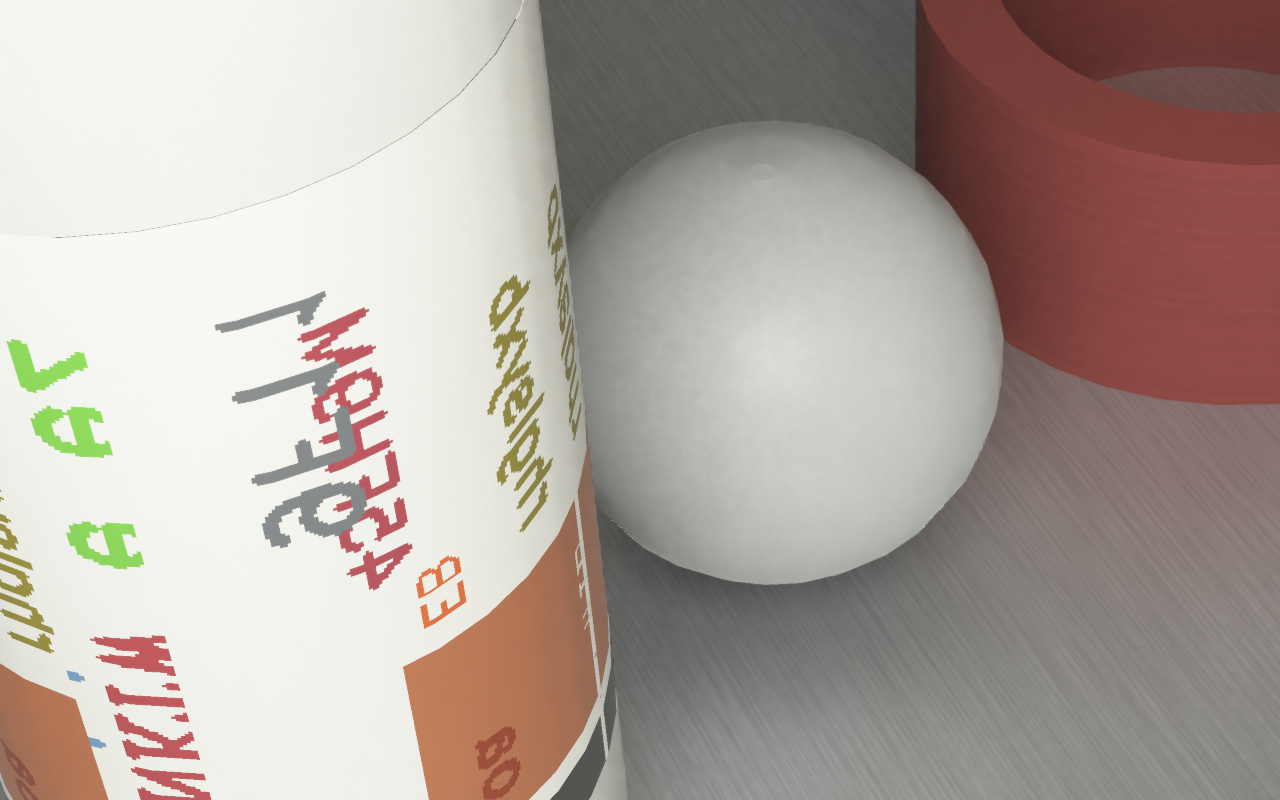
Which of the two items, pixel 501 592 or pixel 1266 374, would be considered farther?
pixel 1266 374

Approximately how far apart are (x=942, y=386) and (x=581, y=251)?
5.4 centimetres

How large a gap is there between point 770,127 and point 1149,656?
0.306 feet

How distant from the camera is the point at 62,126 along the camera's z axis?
0.224m

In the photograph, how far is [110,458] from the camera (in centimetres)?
25.1

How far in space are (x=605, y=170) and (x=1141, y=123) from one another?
0.111 metres

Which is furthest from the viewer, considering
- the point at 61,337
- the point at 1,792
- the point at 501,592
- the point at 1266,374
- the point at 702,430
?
the point at 1266,374

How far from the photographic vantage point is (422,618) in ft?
0.908

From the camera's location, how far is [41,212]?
0.230 metres

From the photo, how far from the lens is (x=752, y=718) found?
1.252 feet

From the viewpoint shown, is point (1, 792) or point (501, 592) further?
point (1, 792)

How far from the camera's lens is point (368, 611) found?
27.1 centimetres

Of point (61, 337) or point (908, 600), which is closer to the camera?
point (61, 337)

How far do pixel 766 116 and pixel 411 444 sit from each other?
0.761 ft

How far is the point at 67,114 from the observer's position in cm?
22.3

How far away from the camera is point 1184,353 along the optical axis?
0.415m

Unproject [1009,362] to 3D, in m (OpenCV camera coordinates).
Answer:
(0.059, -0.006, 0.431)

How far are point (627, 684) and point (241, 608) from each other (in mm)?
129

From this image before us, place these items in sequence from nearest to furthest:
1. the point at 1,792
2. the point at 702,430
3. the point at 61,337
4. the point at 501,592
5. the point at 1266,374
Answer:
the point at 61,337, the point at 501,592, the point at 702,430, the point at 1,792, the point at 1266,374

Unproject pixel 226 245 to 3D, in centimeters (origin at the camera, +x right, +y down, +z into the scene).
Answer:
(-3.6, -1.4, 23.5)

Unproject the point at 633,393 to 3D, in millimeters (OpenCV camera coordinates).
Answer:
(-1, -1, 361)

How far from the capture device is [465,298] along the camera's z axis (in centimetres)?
25.7

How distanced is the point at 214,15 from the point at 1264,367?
237mm
